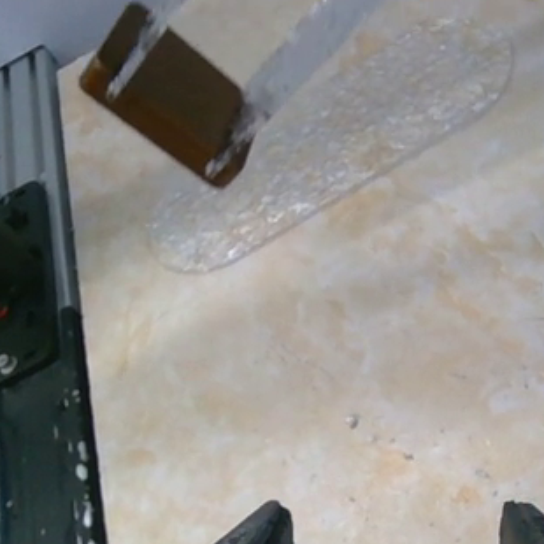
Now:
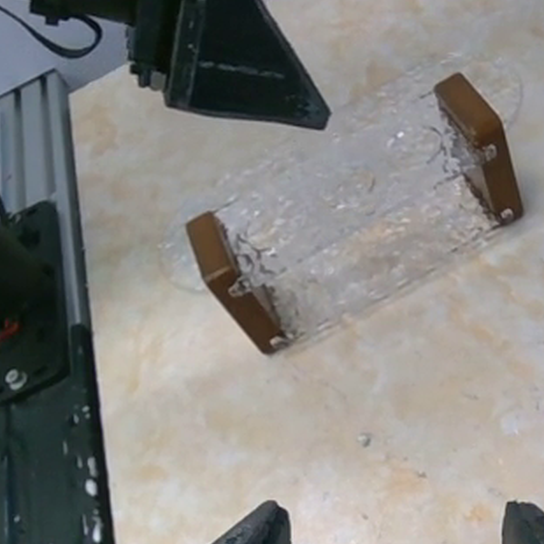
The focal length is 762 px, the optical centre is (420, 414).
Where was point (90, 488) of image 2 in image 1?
[80, 473]
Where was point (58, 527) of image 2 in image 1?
[50, 512]
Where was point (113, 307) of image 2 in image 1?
[102, 289]
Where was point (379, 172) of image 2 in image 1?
[368, 146]
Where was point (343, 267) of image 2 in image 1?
[331, 244]
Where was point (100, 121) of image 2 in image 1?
[88, 99]
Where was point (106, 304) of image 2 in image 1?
[95, 286]
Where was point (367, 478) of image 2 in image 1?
[354, 460]
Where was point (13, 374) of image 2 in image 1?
[3, 359]
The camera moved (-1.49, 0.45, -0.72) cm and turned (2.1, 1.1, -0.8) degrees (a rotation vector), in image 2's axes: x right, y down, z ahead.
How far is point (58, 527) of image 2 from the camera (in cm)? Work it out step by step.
Same point in image 1: (50, 512)
Lens distortion: small
Corrected for the turn = (50, 512) rotated by (-2.1, -1.1, 0.8) degrees = (28, 536)
Disparity in x = 28 - 58 = -30 px
Pixels from centre = 28 - 420 = -392 px
Depth = (focal length * move right - pixels from centre * move ahead) / disparity = (762 * (-1.49) - (-392) * (-0.72)) / (-30) = (-1135.38 - 282.24) / (-30) = -1417.62 / (-30) = 47.3 cm
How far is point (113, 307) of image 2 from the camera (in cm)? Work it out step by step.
Same point in image 1: (102, 289)
Lens distortion: small
Corrected for the turn = (102, 289) rotated by (-2.1, -1.1, 0.8) degrees = (88, 312)
Disparity in x = 88 - 113 = -25 px
Pixels from centre = 88 - 420 = -332 px
Depth = (focal length * move right - pixels from centre * move ahead) / disparity = (762 * (-1.49) - (-332) * (-0.72)) / (-25) = (-1135.38 - 239.04) / (-25) = -1374.42 / (-25) = 55.0 cm
